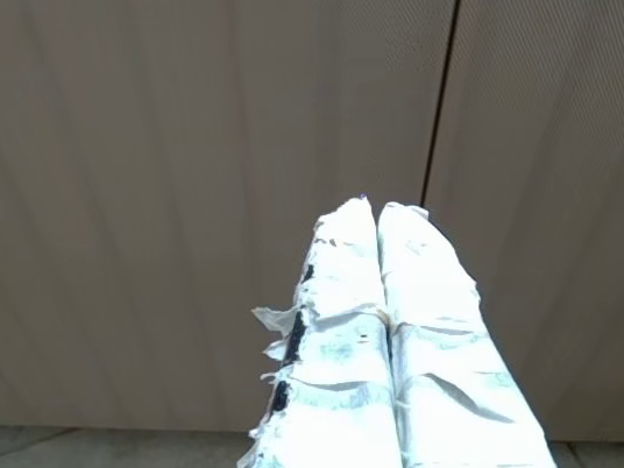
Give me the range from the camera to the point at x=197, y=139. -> ~39.6 cm
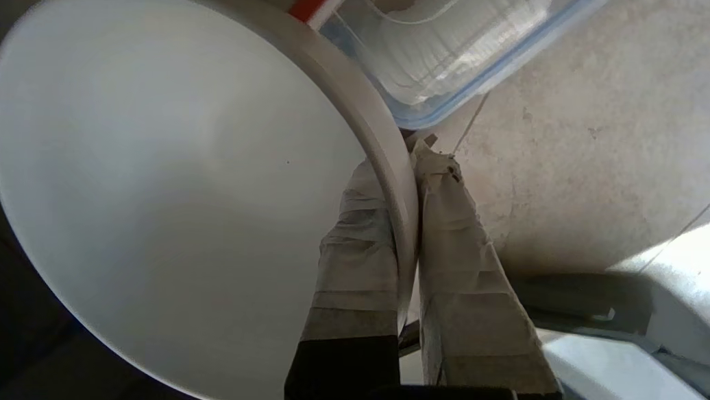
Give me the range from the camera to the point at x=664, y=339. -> ~48.5 cm
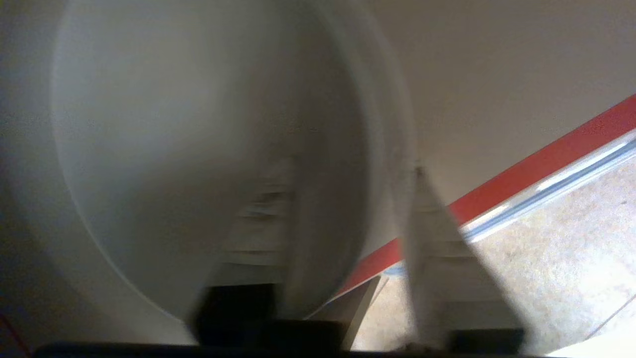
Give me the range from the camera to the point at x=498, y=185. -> ~11.5 cm
